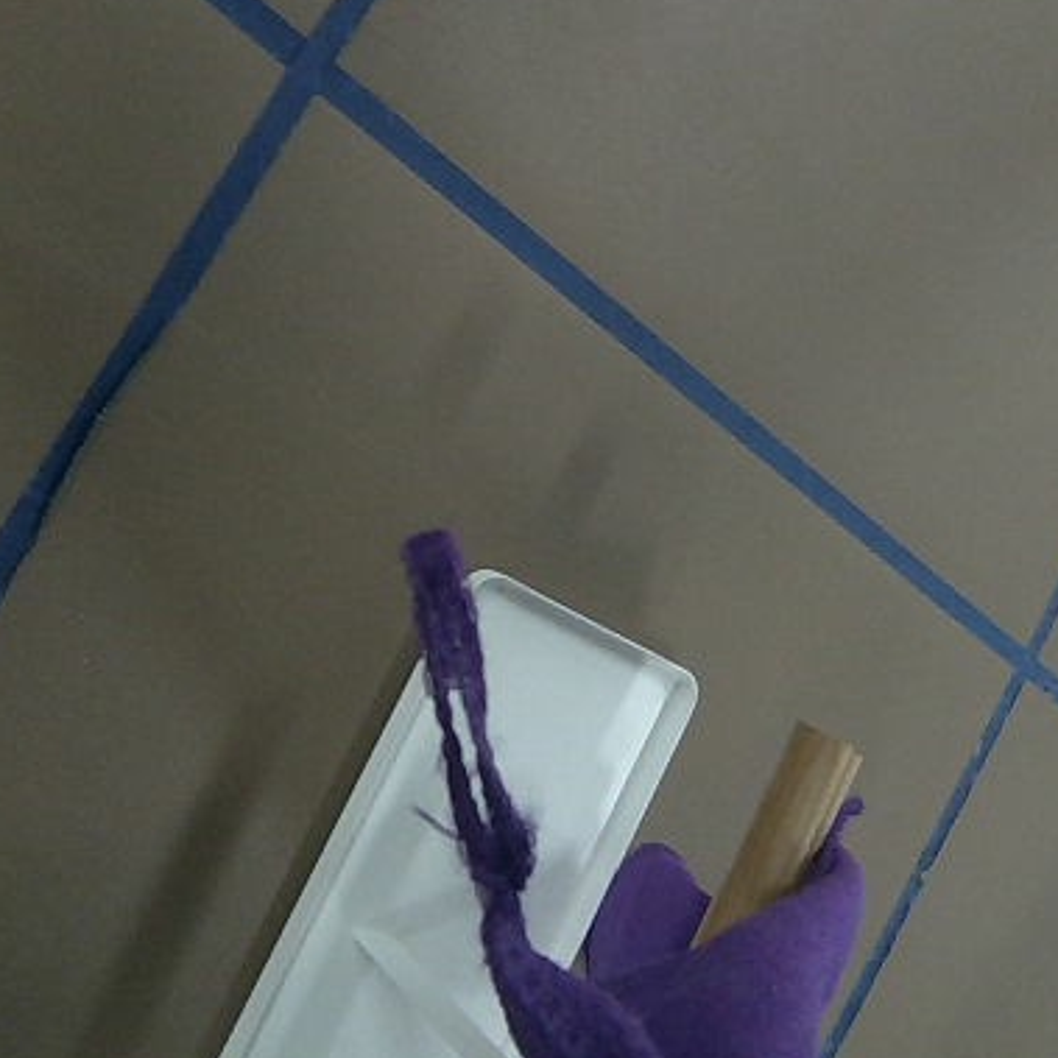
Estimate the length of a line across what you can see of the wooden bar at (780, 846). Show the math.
Real span ≈ 1.7 cm
Edge pixels: (745, 829), (808, 859)
Span in the image = sqrt((808 - 745)^2 + (859 - 829)^2) = 70 px
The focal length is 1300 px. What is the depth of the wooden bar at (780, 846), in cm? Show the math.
Distance from the camera = focal length * real span / span in the image = 1300 * 1.7 / 70 = 31.6 cm
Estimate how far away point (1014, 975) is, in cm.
61.8
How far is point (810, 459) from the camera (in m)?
0.486
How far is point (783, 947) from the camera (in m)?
0.288
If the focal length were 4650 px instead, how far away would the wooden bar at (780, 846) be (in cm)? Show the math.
Distance from the camera = focal length * real span / span in the image = 4650 * 1.7 / 70 = 112.9 cm
